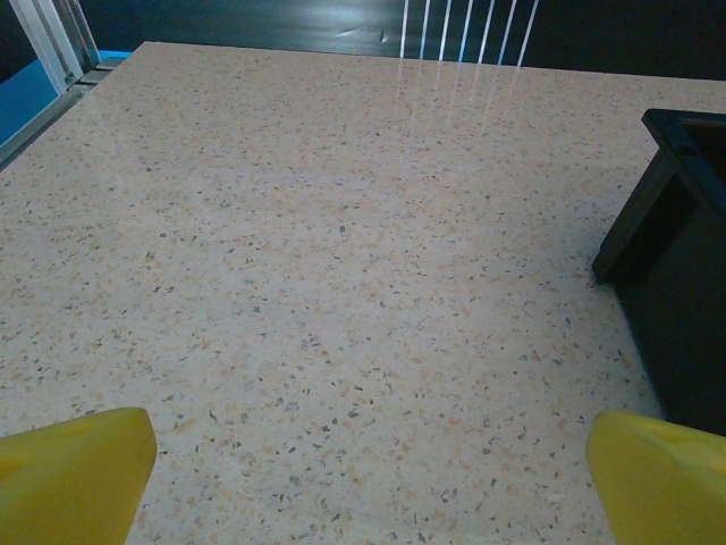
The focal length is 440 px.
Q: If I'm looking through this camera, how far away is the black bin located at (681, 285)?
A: 0.18 m
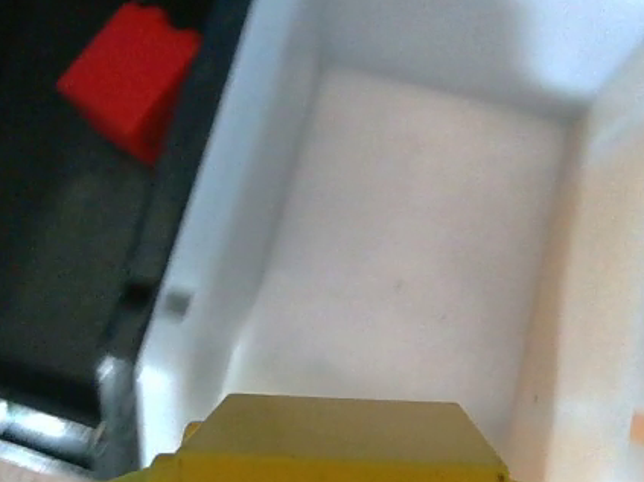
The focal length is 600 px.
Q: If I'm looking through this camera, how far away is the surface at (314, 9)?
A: 0.19 m
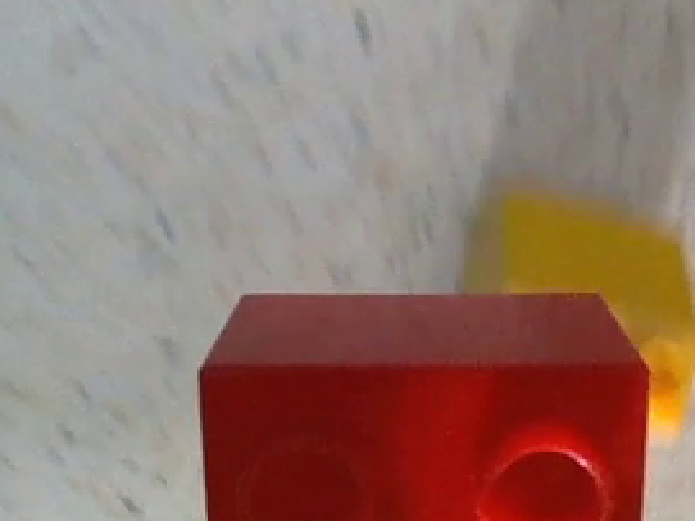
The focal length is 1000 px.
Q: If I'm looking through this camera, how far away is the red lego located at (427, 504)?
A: 0.07 m
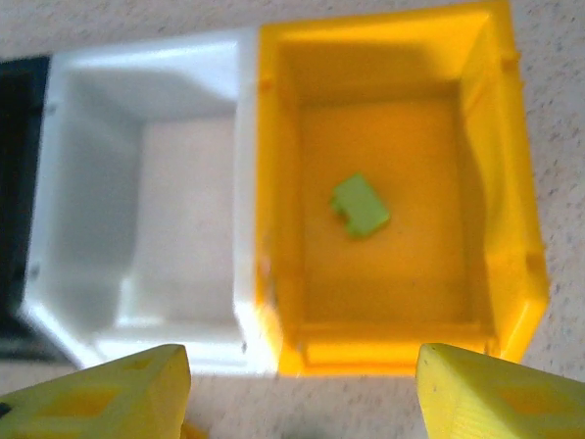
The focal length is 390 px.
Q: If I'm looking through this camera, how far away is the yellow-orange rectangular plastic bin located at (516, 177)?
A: 0.16 m
